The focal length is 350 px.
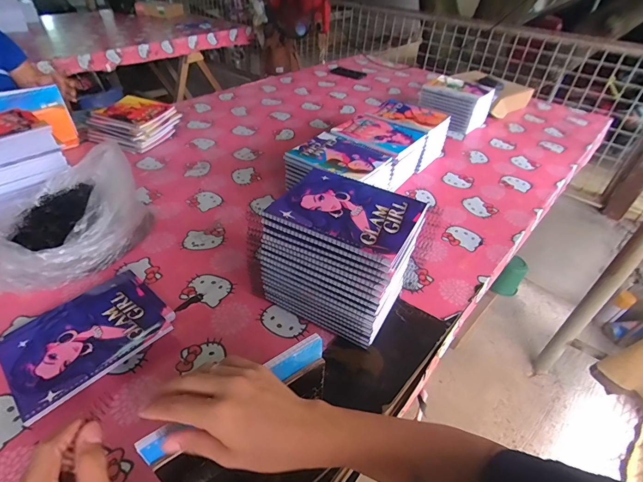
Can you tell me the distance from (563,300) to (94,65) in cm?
291.1

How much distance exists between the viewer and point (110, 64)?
1.993 m

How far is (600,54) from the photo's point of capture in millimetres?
1703

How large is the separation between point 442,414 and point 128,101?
160.7 centimetres

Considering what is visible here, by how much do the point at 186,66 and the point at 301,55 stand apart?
0.822m

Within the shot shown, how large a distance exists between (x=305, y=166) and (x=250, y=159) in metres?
0.305

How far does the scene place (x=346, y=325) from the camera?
54.5 cm

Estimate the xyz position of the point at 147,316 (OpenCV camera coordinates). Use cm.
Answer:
(-27.4, 12.0, 56.0)

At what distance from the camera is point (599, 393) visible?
1.553 metres

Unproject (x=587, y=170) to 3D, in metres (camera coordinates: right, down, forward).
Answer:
(1.669, -0.442, 2.224)

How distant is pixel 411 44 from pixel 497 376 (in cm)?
180.5

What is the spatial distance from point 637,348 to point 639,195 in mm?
795

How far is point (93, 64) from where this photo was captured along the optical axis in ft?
6.344

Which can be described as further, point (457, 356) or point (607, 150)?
point (607, 150)

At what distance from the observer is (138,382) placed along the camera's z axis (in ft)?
1.674

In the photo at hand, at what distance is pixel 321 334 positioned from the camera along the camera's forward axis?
588 mm

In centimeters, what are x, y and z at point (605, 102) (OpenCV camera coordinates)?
(146.3, -71.2, 182.6)

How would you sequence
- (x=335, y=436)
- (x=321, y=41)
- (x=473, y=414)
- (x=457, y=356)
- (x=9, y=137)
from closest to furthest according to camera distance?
(x=335, y=436), (x=9, y=137), (x=473, y=414), (x=457, y=356), (x=321, y=41)

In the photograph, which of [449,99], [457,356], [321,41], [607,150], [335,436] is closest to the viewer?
[335,436]

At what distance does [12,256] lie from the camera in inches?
23.34

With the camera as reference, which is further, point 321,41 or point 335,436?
point 321,41

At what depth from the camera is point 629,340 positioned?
5.999 ft

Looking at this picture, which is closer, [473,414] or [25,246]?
[25,246]
